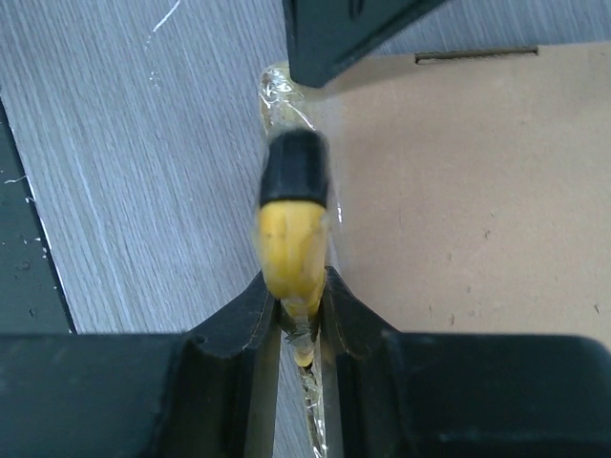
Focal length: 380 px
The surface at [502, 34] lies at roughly 24 cm from the camera.
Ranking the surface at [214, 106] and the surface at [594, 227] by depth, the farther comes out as the surface at [214, 106].
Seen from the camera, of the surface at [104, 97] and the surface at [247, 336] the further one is the surface at [104, 97].
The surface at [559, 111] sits 17 cm from the camera.
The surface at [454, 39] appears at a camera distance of 23 cm.
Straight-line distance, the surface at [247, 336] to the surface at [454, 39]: 23 cm.
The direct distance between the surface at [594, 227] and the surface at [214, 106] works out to 21 cm.
